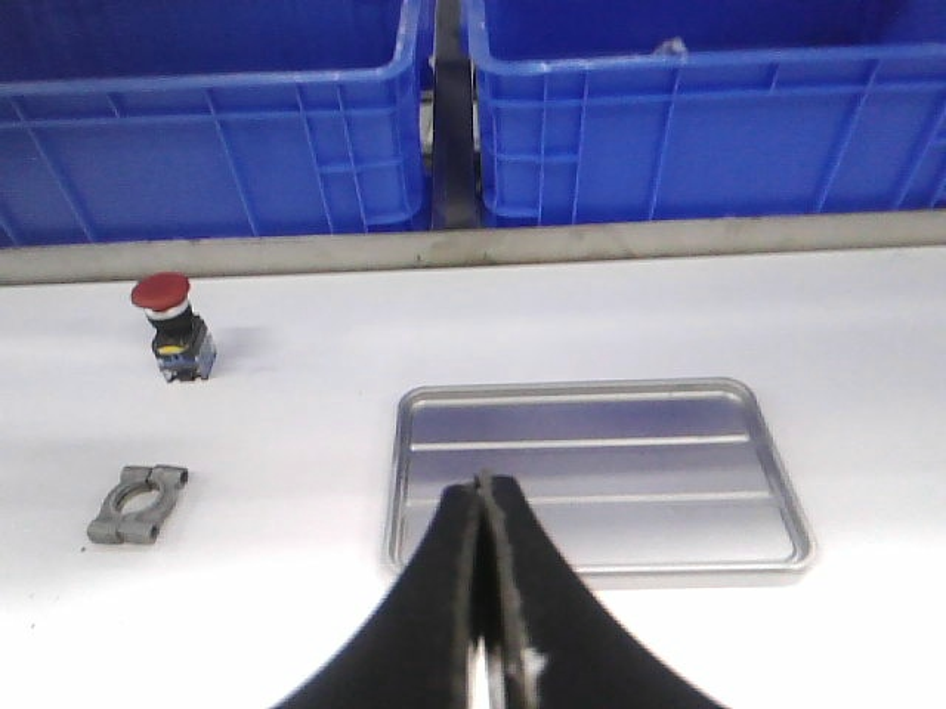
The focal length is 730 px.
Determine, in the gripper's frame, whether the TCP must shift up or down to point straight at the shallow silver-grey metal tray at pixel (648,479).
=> down
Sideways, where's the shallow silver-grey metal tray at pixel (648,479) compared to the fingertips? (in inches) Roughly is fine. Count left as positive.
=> -4
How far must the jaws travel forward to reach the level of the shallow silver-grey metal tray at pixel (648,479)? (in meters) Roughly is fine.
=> 0.28
